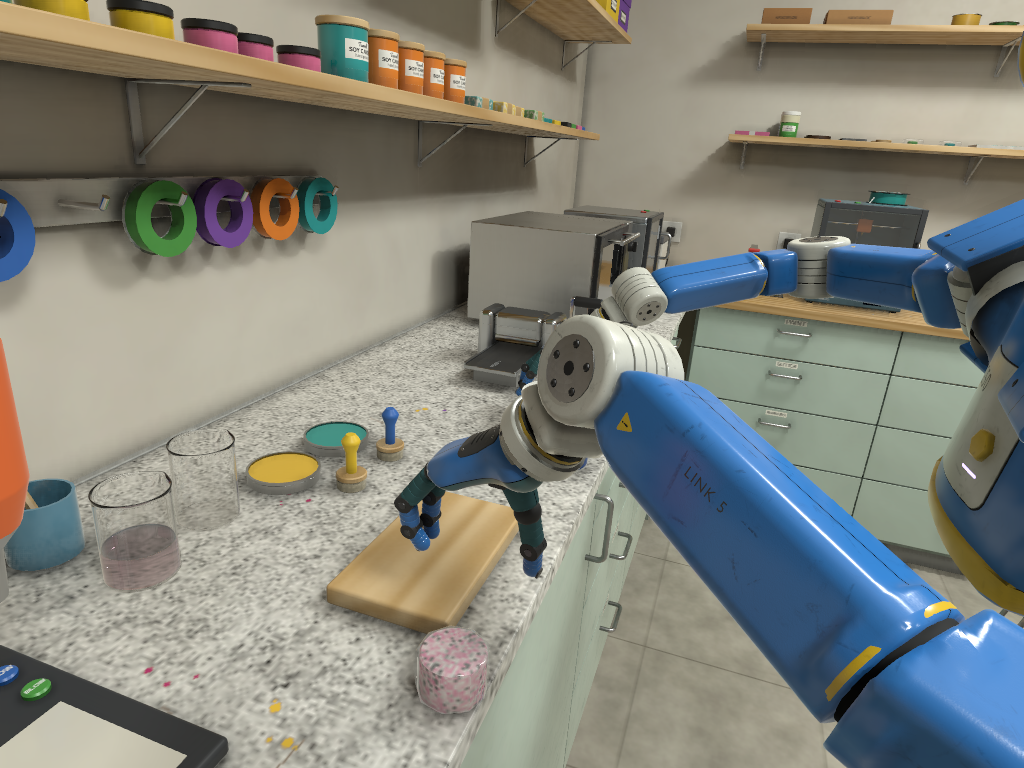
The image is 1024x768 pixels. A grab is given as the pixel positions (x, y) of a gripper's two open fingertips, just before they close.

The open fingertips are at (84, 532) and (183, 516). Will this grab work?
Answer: Yes

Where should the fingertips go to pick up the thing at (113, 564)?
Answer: [[94, 541], [186, 514]]

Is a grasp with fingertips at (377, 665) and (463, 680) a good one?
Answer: No

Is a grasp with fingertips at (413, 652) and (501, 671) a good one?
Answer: Yes

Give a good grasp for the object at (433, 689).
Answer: [[401, 677], [499, 678]]

